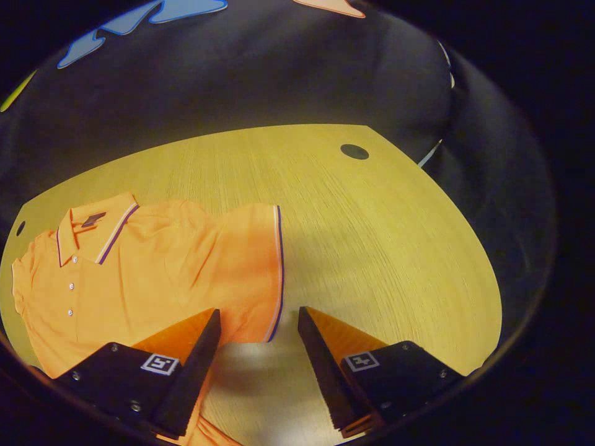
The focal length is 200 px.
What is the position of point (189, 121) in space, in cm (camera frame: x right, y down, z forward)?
(-20.7, -24.3, 31.3)

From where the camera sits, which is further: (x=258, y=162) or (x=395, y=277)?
(x=258, y=162)

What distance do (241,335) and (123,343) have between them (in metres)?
0.114

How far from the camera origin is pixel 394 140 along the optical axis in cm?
48.7

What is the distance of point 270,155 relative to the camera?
12.01 inches

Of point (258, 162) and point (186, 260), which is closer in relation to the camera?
point (186, 260)

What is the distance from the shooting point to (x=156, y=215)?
0.201 m

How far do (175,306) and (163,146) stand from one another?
37.6cm

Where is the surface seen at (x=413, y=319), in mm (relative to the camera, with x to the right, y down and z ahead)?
(120, 102, 148)

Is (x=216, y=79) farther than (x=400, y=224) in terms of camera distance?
Yes

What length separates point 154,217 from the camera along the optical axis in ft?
0.648

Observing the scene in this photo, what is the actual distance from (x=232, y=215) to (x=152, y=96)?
33.2 cm

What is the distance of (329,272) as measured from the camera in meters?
0.178

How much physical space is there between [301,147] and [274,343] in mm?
328

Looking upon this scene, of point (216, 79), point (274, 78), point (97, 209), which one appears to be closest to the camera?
point (97, 209)

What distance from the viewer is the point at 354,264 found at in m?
0.186

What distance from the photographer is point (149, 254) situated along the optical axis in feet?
0.544

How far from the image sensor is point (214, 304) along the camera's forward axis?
14.5cm

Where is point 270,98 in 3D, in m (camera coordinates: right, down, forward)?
(-0.040, -0.293, 0.335)

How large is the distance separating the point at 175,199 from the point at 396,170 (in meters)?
0.360

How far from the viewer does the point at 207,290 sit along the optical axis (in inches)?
6.02

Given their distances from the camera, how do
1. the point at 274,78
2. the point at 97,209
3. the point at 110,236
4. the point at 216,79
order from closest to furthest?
the point at 110,236, the point at 97,209, the point at 216,79, the point at 274,78

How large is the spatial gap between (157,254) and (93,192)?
261mm
